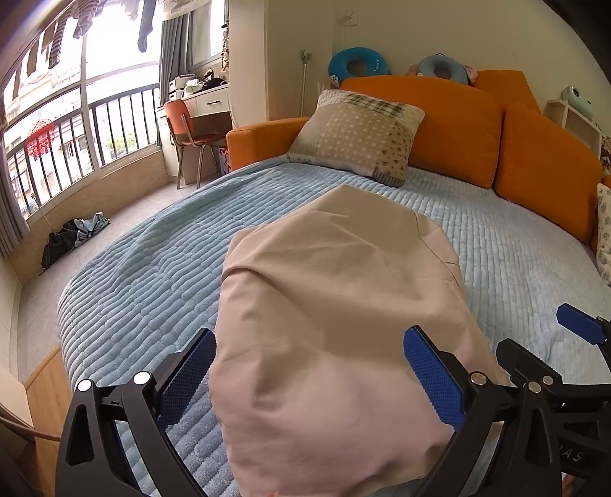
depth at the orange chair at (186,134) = 1553 millimetres
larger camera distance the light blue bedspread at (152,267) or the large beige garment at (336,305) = the light blue bedspread
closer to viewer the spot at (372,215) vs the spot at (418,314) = the spot at (418,314)
